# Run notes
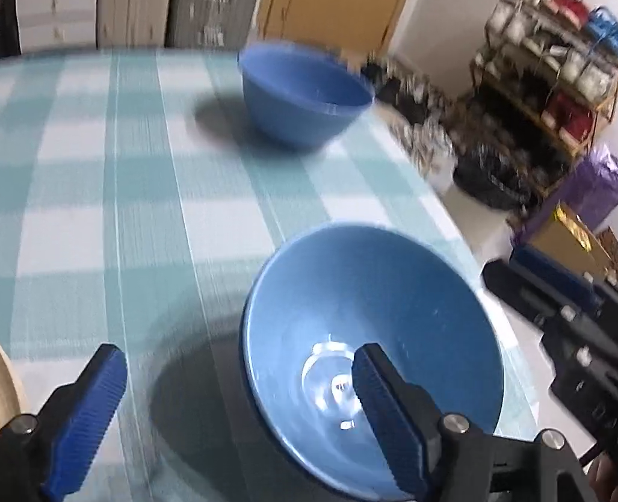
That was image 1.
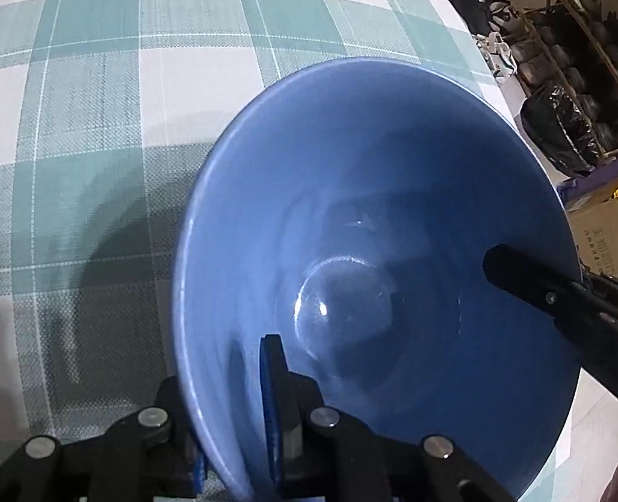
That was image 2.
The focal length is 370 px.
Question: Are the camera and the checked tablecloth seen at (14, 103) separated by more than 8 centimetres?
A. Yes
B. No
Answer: A

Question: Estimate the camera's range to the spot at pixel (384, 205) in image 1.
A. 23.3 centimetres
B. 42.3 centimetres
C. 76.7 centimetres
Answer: B

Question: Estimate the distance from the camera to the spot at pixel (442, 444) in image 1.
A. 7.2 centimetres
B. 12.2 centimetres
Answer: A

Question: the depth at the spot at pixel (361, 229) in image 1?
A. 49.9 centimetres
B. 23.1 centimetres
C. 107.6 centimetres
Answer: B

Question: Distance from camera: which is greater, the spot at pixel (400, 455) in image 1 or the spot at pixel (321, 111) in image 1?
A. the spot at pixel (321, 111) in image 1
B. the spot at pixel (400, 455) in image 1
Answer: A

